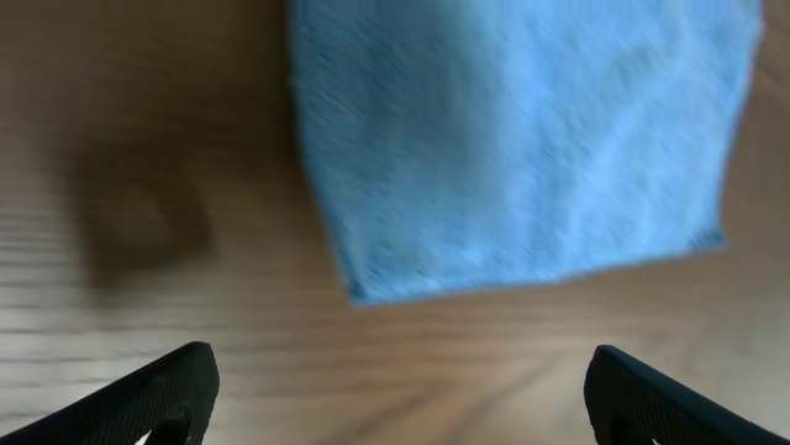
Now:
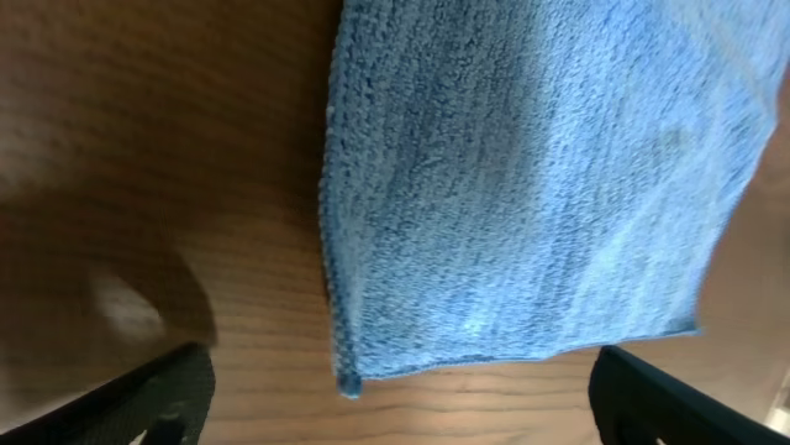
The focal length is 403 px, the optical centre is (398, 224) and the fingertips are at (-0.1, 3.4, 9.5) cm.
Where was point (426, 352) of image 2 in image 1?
[432, 279]
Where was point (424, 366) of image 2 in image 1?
[434, 292]
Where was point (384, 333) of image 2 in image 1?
[386, 260]
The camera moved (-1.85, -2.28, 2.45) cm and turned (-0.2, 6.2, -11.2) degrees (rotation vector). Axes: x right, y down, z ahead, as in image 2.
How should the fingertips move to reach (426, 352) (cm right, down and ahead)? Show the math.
Same point in image 1: (432, 279)
Lens distortion: small
With the camera's turn undone = (432, 279) rotated by (0.2, -6.2, 11.2) degrees = (377, 279)
Shift in y = 279 - 352 = -73 px
Pixels from centre = 279 - 224 = 55 px
Depth = (focal length × move down - pixels from centre × move ahead) / shift = (403 × (-2.28) - 55 × 2.45) / (-73) = (-918.84 - 134.75) / (-73) = -1053.59 / (-73) = 14.4 cm
Right of the camera = (x - centre x) × depth / focal length = (426 - 398) × 14.4 / 403 = 1.0 cm
Down from the camera = (y - centre y) × depth / focal length = (352 - 224) × 14.4 / 403 = 4.6 cm
Offset = (right, down, depth) - fingertips = (1.0, 4.6, 14.4) - (-0.1, 3.4, 9.5) = (1.1, 1.2, 4.9) cm
Would the fingertips close on that exact spot? no
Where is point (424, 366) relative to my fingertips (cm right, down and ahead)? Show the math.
Same point in image 1: (434, 292)
Lens distortion: small
With the camera's turn undone = (434, 292) rotated by (0.2, -6.2, 11.2) degrees = (377, 292)
Shift in y = 292 - 366 = -74 px
Pixels from centre = 292 - 224 = 68 px
Depth = (focal length × move down - pixels from centre × move ahead) / shift = (403 × (-2.28) - 68 × 2.45) / (-74) = (-918.84 - 166.6) / (-74) = -1085.44 / (-74) = 14.7 cm
Right of the camera = (x - centre x) × depth / focal length = (424 - 398) × 14.7 / 403 = 0.9 cm
Down from the camera = (y - centre y) × depth / focal length = (366 - 224) × 14.7 / 403 = 5.2 cm
Offset = (right, down, depth) - fingertips = (0.9, 5.2, 14.7) - (-0.1, 3.4, 9.5) = (1.0, 1.8, 5.2) cm
Would the fingertips close on that exact spot? no
